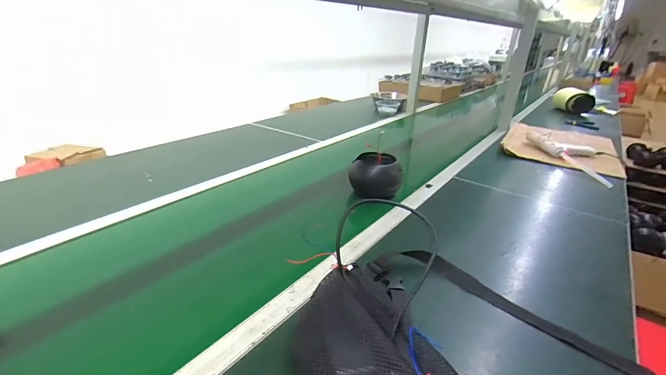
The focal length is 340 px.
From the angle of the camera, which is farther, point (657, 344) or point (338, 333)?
point (657, 344)

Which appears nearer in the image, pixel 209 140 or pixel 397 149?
pixel 209 140

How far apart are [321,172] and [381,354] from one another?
0.607 meters

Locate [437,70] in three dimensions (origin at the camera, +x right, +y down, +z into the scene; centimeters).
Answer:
(69.8, -77.8, 227.7)

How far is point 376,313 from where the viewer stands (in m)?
0.393

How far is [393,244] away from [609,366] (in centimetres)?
49.0

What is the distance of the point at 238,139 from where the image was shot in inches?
48.51

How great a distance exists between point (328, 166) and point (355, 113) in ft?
3.020

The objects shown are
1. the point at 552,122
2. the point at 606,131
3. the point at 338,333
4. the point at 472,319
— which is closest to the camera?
the point at 338,333

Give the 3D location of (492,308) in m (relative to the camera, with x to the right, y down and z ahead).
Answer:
(0.236, 0.179, 0.503)

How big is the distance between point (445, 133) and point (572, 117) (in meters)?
0.557

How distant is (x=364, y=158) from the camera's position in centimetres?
83.0

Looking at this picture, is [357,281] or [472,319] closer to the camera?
[357,281]

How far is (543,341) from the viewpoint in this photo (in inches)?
18.31

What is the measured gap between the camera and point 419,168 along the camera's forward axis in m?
1.714

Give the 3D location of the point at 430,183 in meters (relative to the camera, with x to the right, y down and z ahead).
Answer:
(0.259, -0.011, 0.906)

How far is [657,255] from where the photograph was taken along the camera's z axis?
1.229m

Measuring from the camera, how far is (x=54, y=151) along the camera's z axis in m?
1.918

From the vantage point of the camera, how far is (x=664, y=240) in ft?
3.990

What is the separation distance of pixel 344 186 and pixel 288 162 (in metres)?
0.225

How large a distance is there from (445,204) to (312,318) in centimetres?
64.7

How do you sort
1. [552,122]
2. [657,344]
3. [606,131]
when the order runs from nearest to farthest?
[657,344] → [606,131] → [552,122]

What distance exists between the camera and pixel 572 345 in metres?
0.459
